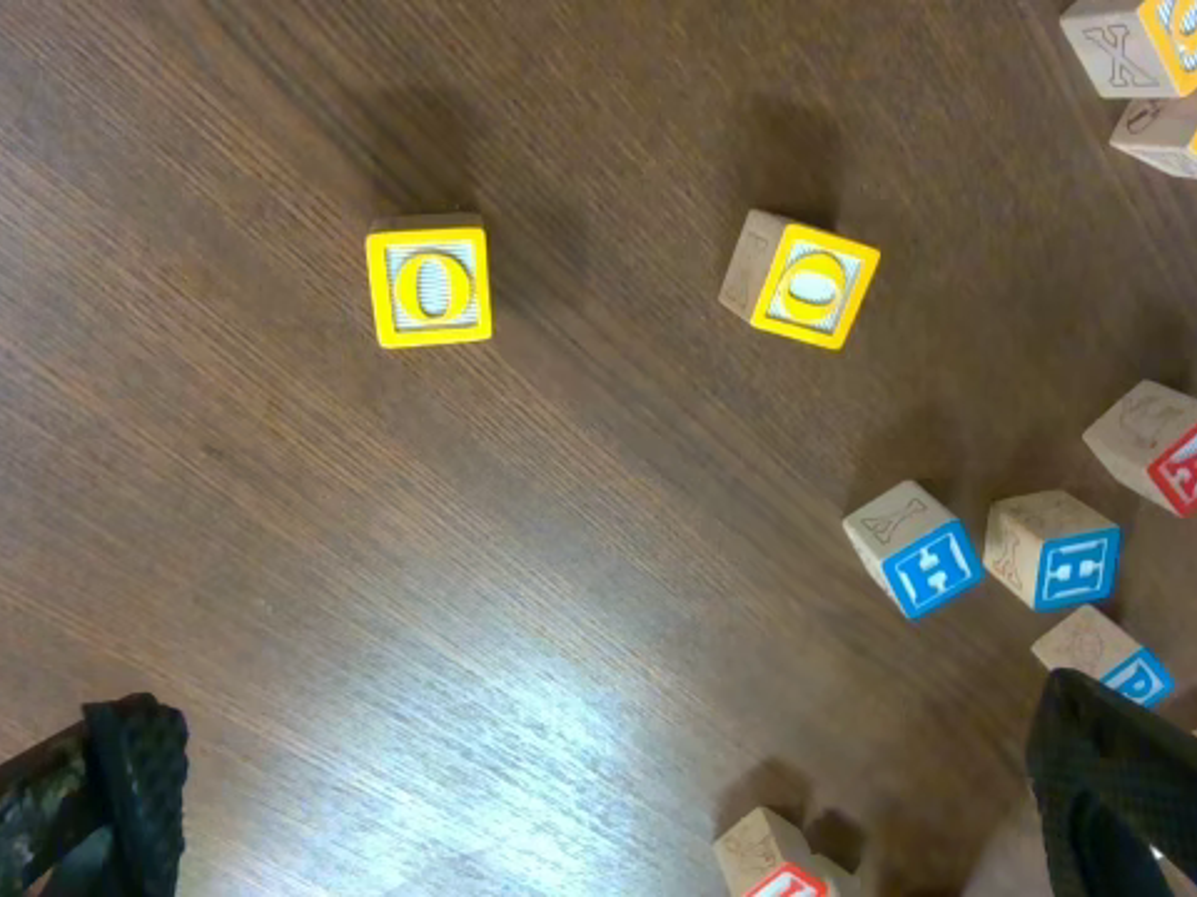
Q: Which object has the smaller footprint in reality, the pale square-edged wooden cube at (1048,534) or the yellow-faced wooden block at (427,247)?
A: The yellow-faced wooden block
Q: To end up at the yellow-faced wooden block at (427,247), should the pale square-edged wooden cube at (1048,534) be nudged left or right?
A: Left
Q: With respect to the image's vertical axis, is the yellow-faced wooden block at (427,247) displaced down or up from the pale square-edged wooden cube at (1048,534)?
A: Up
